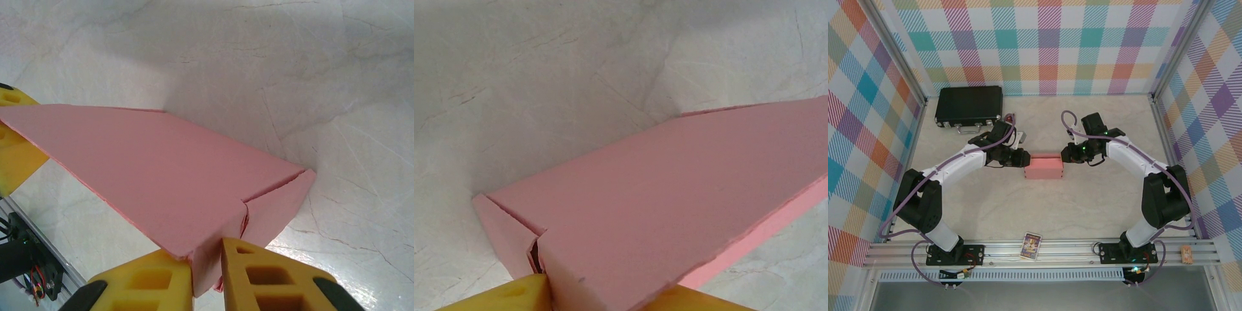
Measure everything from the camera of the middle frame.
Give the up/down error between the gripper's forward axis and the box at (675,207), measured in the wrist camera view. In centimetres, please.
Roughly 2 centimetres up.
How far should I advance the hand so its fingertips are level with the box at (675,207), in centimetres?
1 centimetre ahead.
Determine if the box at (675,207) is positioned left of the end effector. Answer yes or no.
No.
